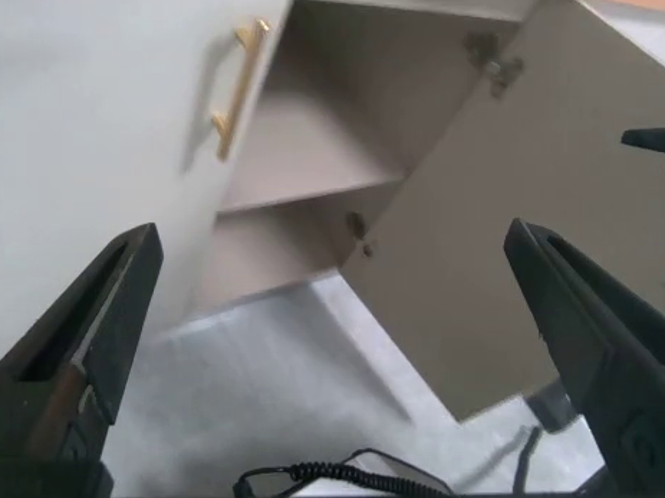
How much farther point (x=536, y=379) is than point (x=181, y=129) from the camera: 0.35 m.
Point (x=326, y=323) lies at roughly 1.01 m from the camera.
Looking through the camera, point (x=82, y=42) is about 0.28 m away.
Point (x=58, y=227) is at a depth of 0.41 m.
The z-distance from the camera to point (x=470, y=319) is 0.80 m.
